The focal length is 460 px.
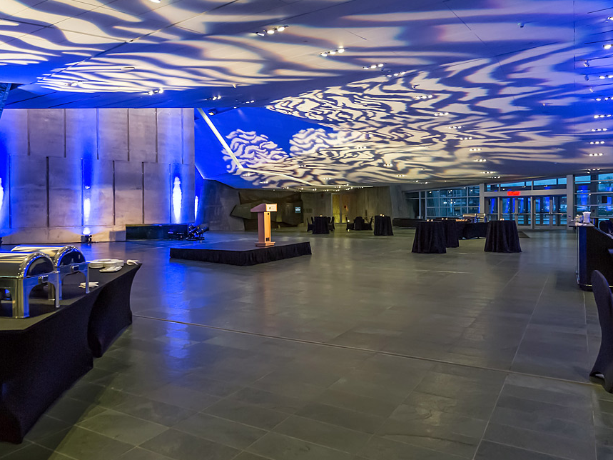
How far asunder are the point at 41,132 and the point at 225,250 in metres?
13.4

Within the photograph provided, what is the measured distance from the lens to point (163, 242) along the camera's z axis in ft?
67.4

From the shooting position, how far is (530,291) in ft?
22.6

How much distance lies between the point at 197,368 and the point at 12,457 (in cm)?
147

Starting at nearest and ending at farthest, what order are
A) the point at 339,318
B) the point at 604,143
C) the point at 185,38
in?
the point at 339,318 → the point at 185,38 → the point at 604,143

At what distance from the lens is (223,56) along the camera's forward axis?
7.53 meters

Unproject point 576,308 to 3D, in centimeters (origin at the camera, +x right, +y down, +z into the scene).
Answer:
(347, 101, 562)

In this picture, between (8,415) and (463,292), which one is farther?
(463,292)

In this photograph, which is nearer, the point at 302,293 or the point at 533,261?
the point at 302,293

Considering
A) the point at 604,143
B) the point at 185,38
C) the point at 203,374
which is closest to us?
the point at 203,374

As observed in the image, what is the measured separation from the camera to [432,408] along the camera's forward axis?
2861mm

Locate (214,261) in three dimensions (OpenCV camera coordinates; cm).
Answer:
(-232, 80, 1193)

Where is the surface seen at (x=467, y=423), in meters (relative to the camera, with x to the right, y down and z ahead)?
(0.95, 1.15, 2.63)

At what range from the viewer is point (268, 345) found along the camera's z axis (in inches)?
174

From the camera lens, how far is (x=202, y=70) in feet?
27.4

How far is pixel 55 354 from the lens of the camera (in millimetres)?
3202

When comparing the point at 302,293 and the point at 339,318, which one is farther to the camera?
the point at 302,293

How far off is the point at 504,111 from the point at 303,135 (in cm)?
833

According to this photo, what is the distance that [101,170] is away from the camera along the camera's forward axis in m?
21.9

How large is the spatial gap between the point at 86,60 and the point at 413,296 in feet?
20.2

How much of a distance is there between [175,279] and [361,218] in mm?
19892

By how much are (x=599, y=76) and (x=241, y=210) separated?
25.3 meters

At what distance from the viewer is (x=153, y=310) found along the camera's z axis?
245 inches
